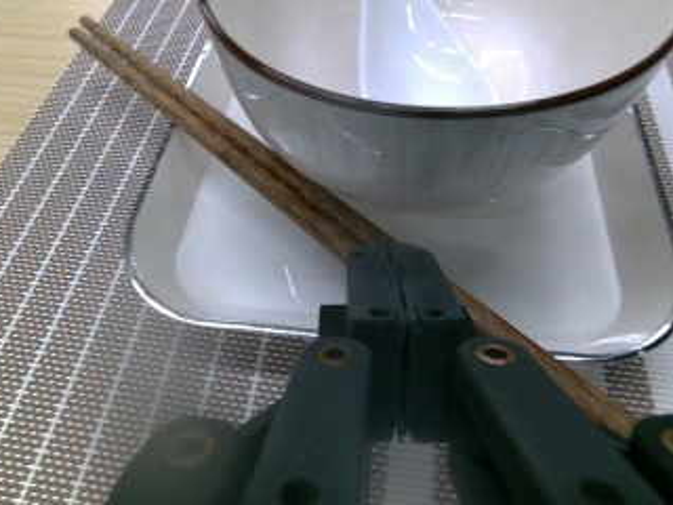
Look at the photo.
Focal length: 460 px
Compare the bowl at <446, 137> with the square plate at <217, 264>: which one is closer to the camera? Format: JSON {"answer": "bowl"}
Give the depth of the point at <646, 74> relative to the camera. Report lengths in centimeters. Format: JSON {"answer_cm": 8.6}
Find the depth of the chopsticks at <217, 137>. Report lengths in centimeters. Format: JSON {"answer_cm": 14.6}
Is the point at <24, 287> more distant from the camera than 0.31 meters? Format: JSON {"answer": false}
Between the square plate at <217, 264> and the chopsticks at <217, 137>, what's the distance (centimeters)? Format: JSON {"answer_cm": 4.0}
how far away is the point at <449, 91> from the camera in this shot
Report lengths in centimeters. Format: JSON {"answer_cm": 13.8}
